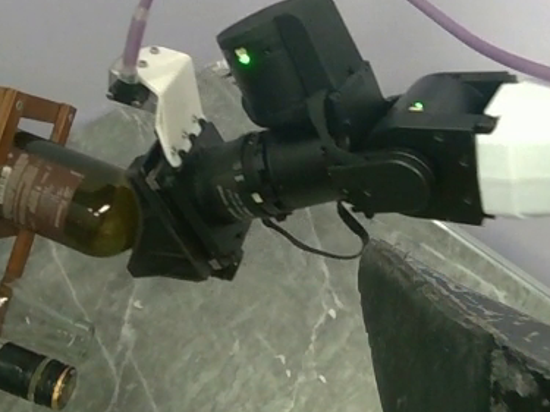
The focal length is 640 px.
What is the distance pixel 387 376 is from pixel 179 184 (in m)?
0.294

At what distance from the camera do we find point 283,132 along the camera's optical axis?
1.279 feet

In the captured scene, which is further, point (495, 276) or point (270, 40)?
point (495, 276)

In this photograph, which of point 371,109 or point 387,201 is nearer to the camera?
point 387,201

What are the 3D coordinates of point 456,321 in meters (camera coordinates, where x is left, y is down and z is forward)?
(-0.027, 0.017, 0.101)

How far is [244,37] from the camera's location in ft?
1.163

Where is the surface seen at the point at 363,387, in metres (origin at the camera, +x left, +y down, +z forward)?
(-0.079, 0.167, 0.606)

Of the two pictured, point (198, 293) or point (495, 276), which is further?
point (495, 276)

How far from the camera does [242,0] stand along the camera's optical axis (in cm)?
88.6

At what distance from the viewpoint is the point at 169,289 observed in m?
0.637

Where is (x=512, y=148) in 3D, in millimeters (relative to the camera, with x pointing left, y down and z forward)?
(-108, -27, 303)

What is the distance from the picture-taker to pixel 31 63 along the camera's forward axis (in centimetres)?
67.2

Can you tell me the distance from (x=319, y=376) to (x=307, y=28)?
0.364 metres

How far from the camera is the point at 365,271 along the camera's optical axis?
5.87 inches

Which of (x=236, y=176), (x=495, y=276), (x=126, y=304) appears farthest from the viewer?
(x=495, y=276)

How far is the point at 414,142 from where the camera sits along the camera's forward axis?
0.327m

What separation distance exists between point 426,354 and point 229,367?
1.638 feet

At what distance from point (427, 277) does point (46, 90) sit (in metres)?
0.676

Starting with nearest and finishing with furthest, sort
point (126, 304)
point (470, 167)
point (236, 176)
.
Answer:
point (470, 167) → point (236, 176) → point (126, 304)

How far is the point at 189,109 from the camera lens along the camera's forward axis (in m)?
0.425

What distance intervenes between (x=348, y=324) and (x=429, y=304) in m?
0.551

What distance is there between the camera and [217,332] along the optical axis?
615 millimetres

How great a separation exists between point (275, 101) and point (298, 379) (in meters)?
0.317
